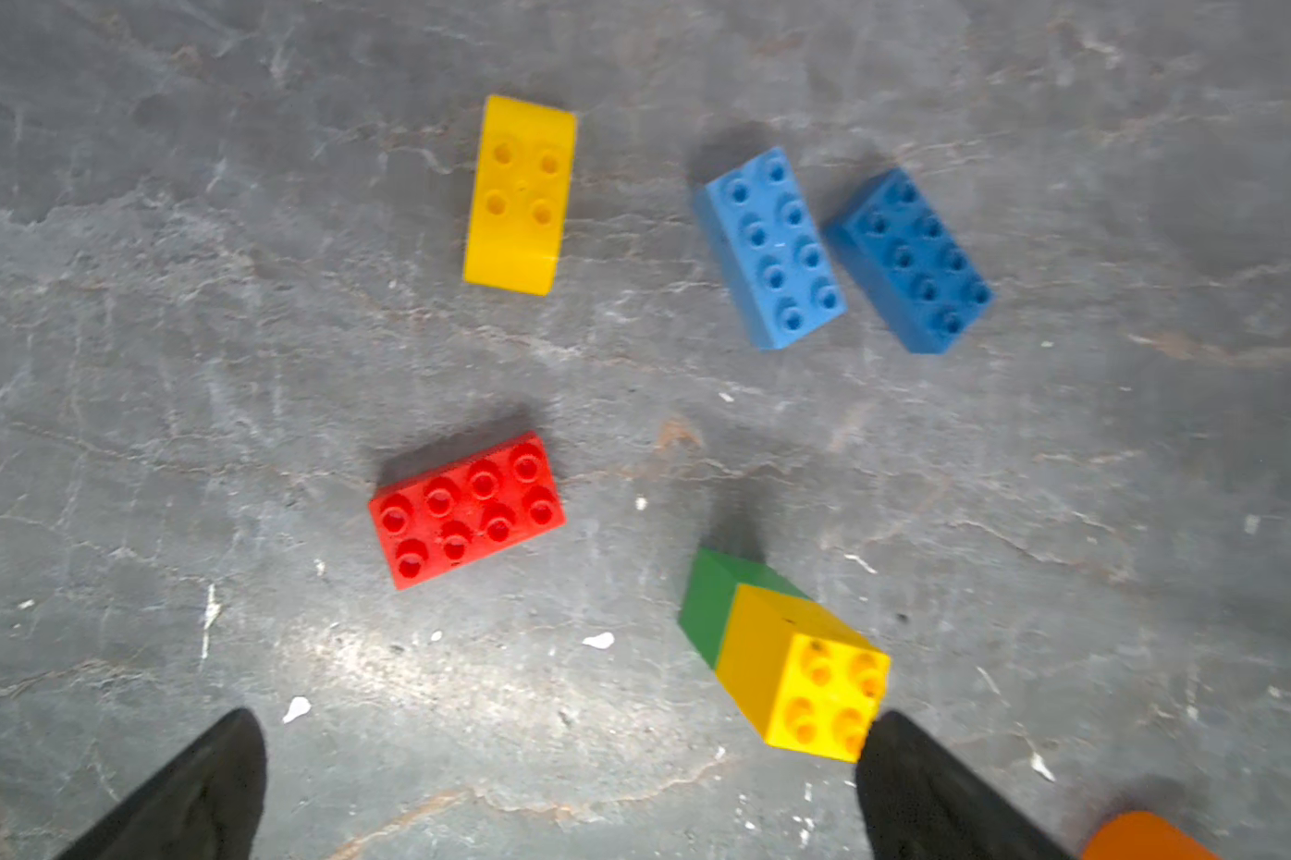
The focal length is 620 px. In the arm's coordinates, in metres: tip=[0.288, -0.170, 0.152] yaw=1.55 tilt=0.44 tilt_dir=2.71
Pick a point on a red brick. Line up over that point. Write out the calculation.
Red brick: at (467, 509)
Going straight down, the gripper lands at: (500, 512)
Error right in the picture ≈ -0.011 m
Error up in the picture ≈ 0.001 m
Picture right, in the arm's axes = (cos(yaw), sin(yaw)) = (cos(1.55), sin(1.55)) = (0.021, 1.000)
Picture up, in the arm's axes = (-sin(yaw), cos(yaw)) = (-1.000, 0.021)
Move = error right · picture right + error up · picture up = -0.011 · (0.021, 1.000) + 0.001 · (-1.000, 0.021) = (-0.001, -0.011) m
New position = tip + move = (0.288, -0.170) + (-0.001, -0.011) = (0.287, -0.181) m
Length of the move = √((-0.001)² + (-0.011)²) = 0.011 m
Lined up already (within 0.02 m)? 0.011 < 0.02, so yes
